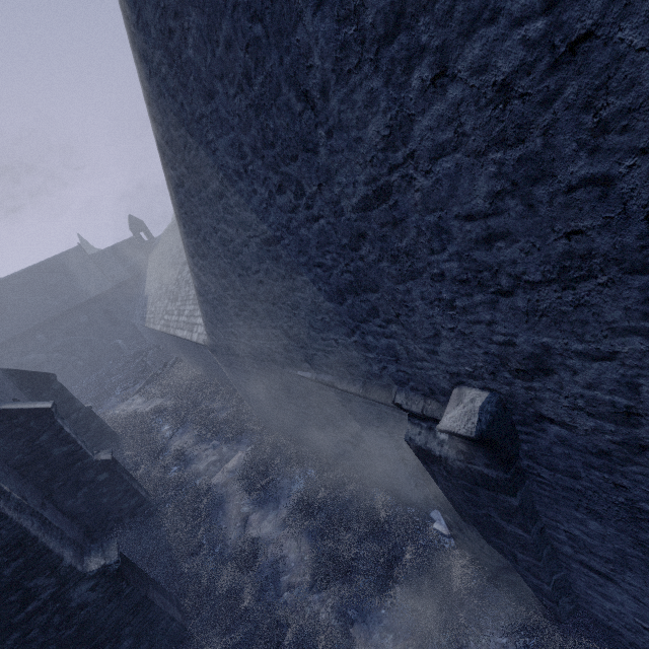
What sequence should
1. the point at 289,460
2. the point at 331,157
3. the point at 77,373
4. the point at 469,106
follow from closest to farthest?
the point at 469,106 < the point at 331,157 < the point at 289,460 < the point at 77,373

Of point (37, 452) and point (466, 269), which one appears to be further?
point (37, 452)

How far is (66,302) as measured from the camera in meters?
36.9

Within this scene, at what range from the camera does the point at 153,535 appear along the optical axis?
306 inches

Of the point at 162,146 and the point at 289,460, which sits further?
the point at 289,460

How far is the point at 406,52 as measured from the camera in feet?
5.61

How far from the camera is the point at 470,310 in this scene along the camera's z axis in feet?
7.72

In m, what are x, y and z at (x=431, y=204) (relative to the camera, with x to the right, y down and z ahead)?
(0.69, -0.78, 2.10)

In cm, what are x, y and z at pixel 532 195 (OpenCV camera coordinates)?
(105, -65, 164)

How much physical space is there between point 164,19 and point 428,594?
7197 millimetres

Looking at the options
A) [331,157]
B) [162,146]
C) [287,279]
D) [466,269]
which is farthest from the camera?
[162,146]

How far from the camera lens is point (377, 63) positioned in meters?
1.86

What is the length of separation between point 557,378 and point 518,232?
40.4 inches

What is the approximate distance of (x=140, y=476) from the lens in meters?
10.2

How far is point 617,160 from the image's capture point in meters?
1.33

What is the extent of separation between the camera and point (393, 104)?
1920mm

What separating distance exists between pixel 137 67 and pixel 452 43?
13.2 ft

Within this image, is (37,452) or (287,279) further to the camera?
(37,452)

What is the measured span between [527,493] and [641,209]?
2692mm

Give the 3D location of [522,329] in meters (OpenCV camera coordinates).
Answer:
(1.29, 0.03, 2.11)

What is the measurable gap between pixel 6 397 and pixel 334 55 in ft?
45.9

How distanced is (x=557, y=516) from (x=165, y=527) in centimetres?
836

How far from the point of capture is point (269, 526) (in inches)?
265
